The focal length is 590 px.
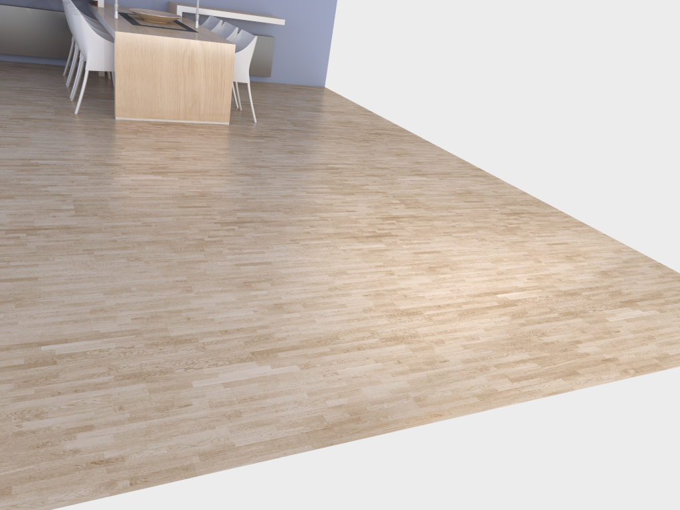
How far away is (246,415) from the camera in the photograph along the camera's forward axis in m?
1.98

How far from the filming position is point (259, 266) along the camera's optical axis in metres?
2.99

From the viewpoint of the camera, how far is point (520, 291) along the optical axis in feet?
10.5

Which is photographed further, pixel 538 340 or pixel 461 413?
pixel 538 340

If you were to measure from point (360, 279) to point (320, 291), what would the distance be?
0.91ft

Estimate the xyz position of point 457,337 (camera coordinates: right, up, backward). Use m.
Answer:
(0.53, -0.37, -2.66)

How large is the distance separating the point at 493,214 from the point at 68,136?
3.22m

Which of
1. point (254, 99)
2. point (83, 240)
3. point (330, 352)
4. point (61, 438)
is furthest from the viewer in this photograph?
point (254, 99)

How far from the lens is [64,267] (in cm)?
267

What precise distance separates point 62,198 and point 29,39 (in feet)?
13.5

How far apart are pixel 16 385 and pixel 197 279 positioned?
97 cm

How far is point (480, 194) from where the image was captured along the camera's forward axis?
474 centimetres

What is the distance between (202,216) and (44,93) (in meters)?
3.09

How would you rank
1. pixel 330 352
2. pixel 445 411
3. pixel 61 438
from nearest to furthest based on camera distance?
pixel 61 438
pixel 445 411
pixel 330 352

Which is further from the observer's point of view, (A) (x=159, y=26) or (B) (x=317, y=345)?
(A) (x=159, y=26)

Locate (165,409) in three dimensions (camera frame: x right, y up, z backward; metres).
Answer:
(-0.58, -0.51, -1.95)

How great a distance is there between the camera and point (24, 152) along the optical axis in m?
3.96

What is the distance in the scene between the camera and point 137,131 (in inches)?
190

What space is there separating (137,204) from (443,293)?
6.03 feet

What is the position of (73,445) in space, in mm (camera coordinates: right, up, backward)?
(-793, -566, -1751)

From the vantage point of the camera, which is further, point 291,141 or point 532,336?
point 291,141

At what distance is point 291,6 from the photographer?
759 centimetres

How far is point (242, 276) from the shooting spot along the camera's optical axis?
2.86 m
